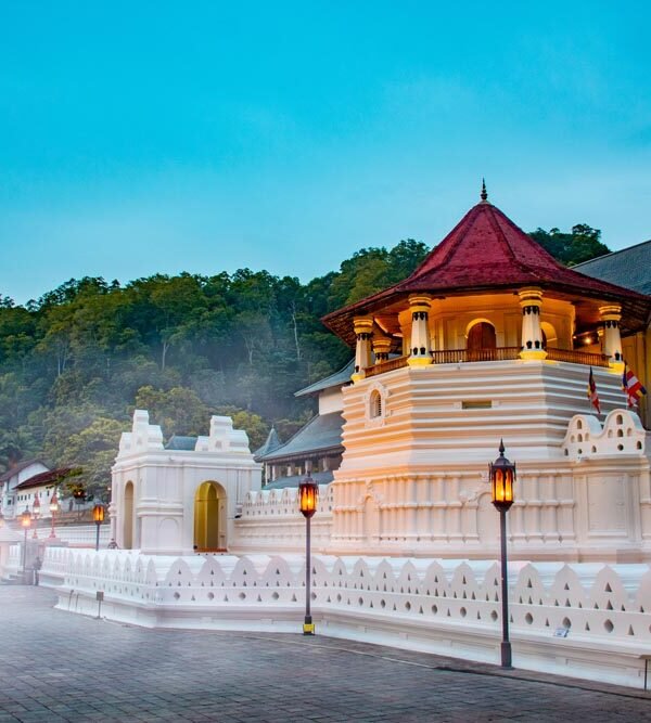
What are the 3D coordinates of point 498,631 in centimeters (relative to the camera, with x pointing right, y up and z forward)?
(231, -360, 1274)

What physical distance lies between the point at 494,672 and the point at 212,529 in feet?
77.7

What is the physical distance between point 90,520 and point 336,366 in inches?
1305

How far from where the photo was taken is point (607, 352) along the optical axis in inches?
990

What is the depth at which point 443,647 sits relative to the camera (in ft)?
45.1

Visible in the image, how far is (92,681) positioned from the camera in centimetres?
1117

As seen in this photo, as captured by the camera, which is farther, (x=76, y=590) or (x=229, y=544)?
(x=229, y=544)

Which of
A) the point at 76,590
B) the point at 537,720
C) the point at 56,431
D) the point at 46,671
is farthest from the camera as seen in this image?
the point at 56,431

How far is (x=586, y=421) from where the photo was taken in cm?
2238

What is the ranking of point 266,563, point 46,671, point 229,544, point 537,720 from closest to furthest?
point 537,720 < point 46,671 < point 266,563 < point 229,544

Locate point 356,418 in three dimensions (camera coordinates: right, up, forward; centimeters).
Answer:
(85, -158, 2633)

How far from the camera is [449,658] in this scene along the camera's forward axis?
521 inches

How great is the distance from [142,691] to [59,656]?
3484mm

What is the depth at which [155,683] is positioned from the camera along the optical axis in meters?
11.0

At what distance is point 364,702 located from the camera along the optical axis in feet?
32.0

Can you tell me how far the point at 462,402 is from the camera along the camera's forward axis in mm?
23609

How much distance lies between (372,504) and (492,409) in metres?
3.98

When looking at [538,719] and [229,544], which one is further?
[229,544]

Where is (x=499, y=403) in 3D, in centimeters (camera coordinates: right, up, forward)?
(426, -103, 2336)

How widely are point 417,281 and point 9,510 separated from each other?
63.8 meters

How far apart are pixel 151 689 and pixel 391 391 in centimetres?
1482

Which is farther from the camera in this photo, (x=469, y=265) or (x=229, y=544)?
(x=229, y=544)

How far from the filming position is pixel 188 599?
57.1 feet
